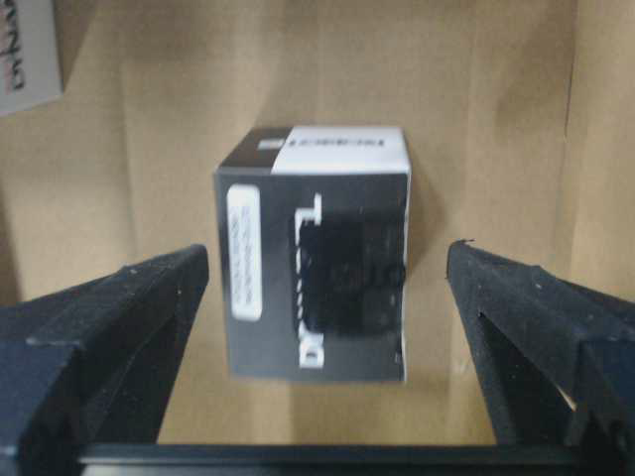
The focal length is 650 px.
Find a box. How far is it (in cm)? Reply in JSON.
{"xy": [312, 198], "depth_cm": 15.3}
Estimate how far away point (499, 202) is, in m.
0.204
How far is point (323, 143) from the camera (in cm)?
17.8
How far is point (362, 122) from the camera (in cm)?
19.9
